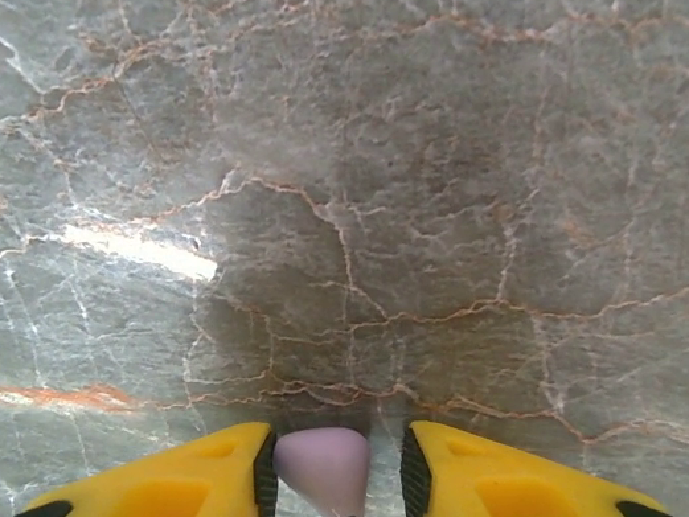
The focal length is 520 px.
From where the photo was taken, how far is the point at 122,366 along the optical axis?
0.304 feet

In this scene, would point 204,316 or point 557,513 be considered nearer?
point 557,513

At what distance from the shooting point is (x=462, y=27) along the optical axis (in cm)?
6.6

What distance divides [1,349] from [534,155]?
0.097 meters

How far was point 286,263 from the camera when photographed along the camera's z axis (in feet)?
0.267

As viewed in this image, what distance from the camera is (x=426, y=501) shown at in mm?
76

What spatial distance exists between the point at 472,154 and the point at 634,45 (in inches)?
0.93

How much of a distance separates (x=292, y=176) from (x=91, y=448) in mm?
70

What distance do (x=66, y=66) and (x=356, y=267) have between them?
51mm

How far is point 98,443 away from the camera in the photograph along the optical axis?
0.330ft

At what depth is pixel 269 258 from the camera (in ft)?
0.266

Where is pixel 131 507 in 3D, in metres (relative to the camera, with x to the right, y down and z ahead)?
(-0.028, 0.032, 0.067)

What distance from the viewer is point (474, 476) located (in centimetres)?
7.0

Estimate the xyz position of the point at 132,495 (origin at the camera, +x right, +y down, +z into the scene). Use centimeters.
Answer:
(-2.8, 3.1, 6.8)

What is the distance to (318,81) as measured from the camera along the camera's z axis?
0.231ft

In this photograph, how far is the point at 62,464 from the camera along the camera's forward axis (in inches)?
4.09

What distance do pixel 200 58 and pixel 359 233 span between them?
33mm

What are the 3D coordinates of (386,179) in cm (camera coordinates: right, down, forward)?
(0.6, -1.1, 7.4)

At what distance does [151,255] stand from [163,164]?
0.051 ft
